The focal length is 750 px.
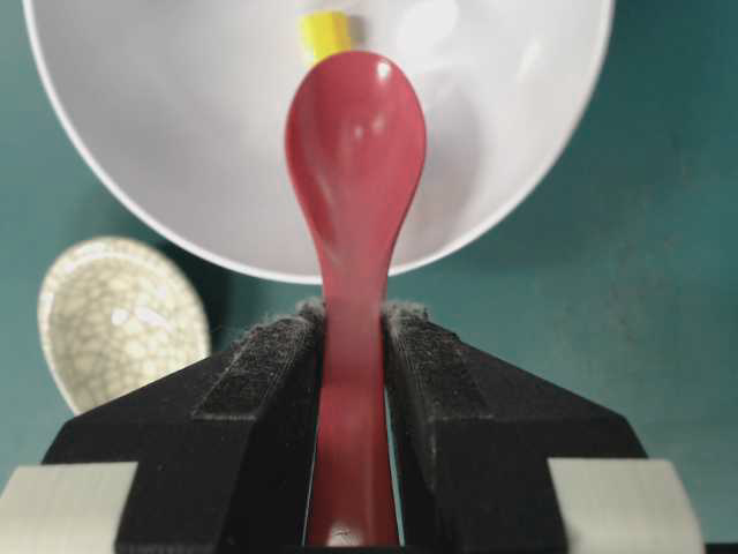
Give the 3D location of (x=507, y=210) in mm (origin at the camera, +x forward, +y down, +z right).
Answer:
(204, -21, 39)

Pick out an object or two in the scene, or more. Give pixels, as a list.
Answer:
- spoon (354, 186)

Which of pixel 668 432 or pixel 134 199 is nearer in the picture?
pixel 134 199

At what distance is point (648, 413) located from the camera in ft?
0.950

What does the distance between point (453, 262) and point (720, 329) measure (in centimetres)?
10.1

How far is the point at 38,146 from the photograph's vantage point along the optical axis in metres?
0.274

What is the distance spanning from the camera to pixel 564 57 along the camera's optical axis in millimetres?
202

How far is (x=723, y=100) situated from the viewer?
0.248 meters

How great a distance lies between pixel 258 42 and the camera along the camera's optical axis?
0.242 m

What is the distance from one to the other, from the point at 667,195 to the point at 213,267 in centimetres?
16.6

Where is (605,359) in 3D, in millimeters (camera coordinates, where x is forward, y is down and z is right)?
(284, 27, 92)

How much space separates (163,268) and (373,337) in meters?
0.121

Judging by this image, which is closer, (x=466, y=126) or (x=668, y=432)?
(x=466, y=126)

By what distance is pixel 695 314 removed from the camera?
0.275 m

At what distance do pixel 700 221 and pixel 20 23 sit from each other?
0.247 meters

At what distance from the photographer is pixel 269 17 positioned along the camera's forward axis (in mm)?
240

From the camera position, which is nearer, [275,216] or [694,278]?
[275,216]

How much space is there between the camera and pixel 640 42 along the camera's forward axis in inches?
9.60
